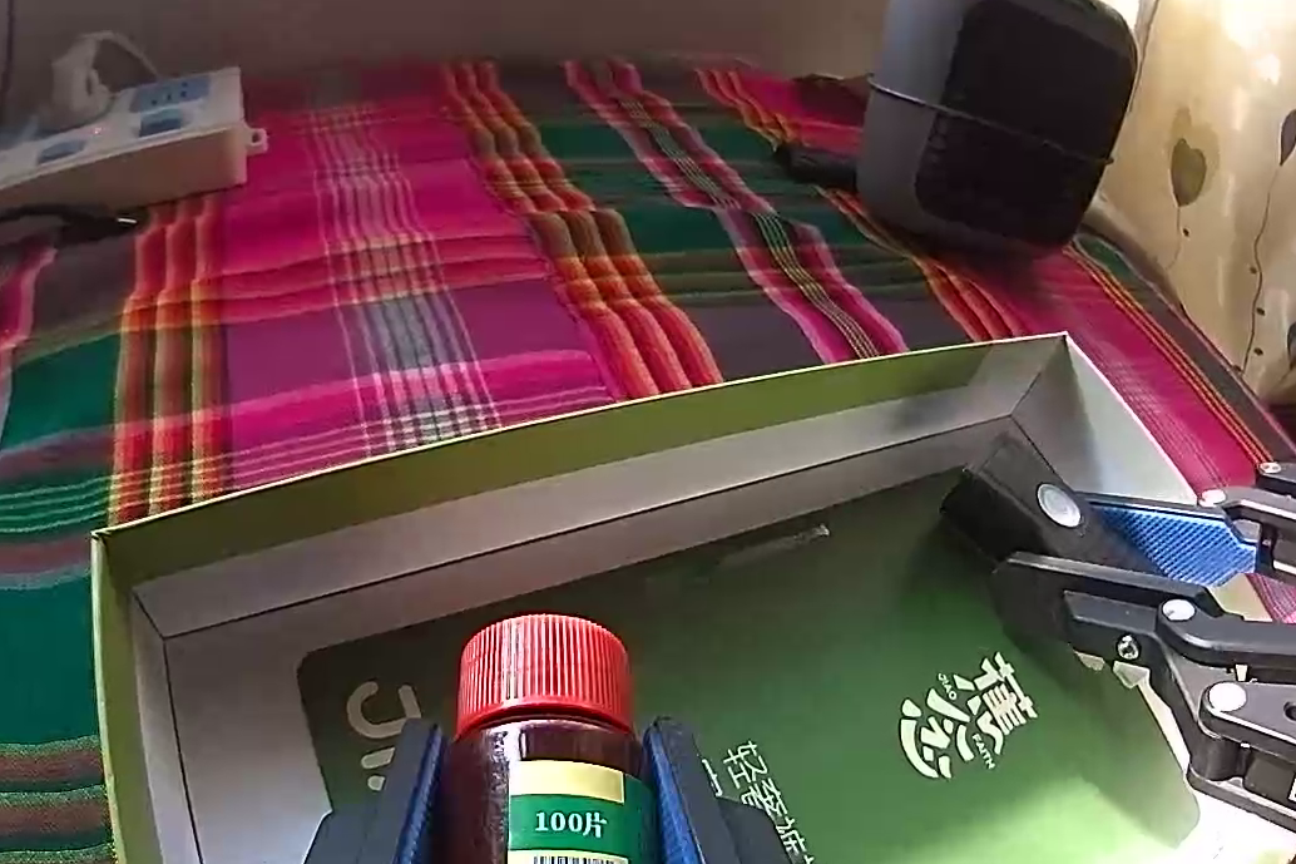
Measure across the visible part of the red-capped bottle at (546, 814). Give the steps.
Actual size ≈ 2.8 cm
Edges: (436, 814), (656, 814)
Apparent size = 656 - 436 = 220 px
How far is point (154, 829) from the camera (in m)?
0.097
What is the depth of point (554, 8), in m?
0.324
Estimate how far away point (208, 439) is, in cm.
17.0
